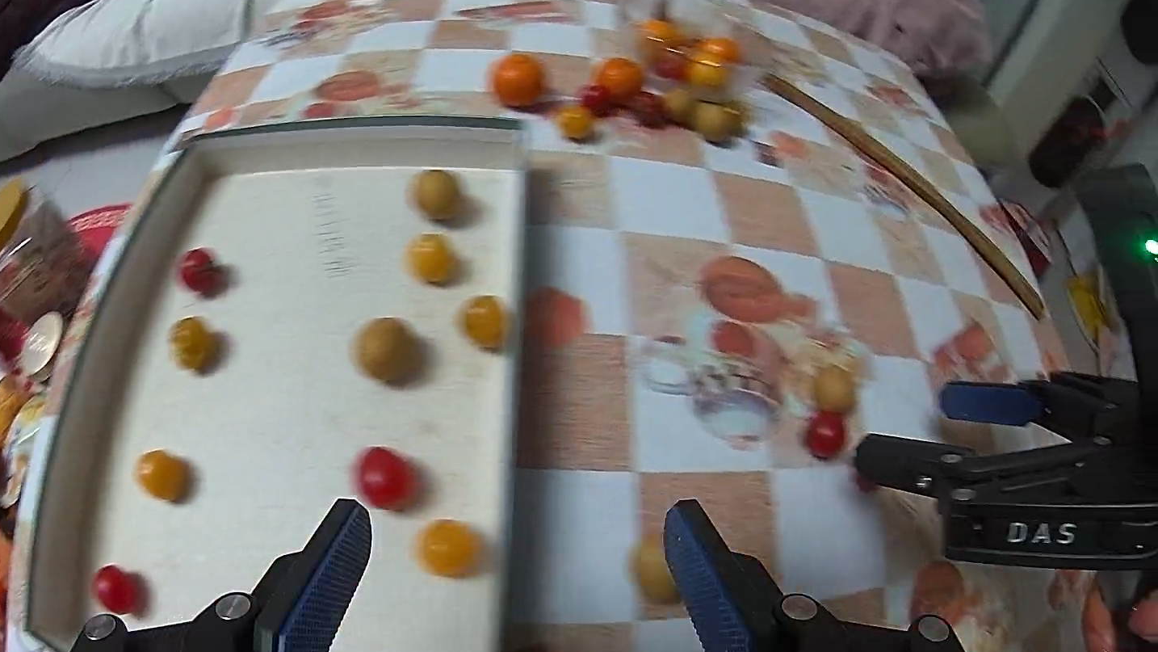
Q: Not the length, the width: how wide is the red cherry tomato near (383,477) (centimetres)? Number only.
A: 2
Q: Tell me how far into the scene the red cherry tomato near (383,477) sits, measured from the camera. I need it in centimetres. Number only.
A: 17
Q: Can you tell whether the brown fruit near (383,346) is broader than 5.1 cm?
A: No.
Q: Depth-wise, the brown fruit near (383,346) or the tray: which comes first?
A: brown fruit
